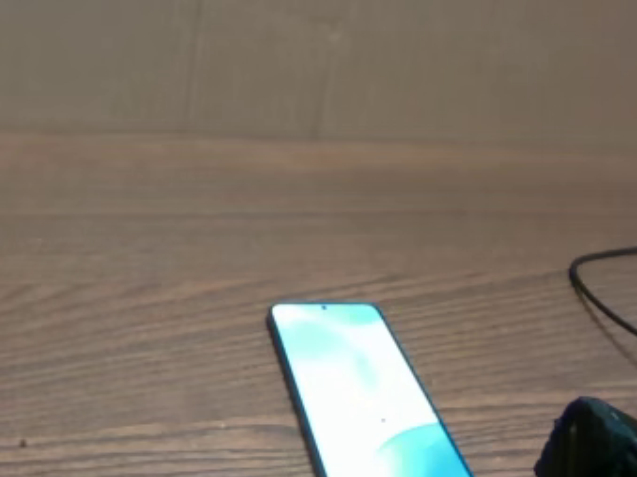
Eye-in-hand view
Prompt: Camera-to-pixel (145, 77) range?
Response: Roughly 0.575 m

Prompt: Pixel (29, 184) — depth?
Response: Roughly 0.465 m

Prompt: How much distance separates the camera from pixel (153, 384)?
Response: Roughly 0.320 m

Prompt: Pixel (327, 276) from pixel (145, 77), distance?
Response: Roughly 0.284 m

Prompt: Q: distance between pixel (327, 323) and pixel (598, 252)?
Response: Roughly 0.304 m

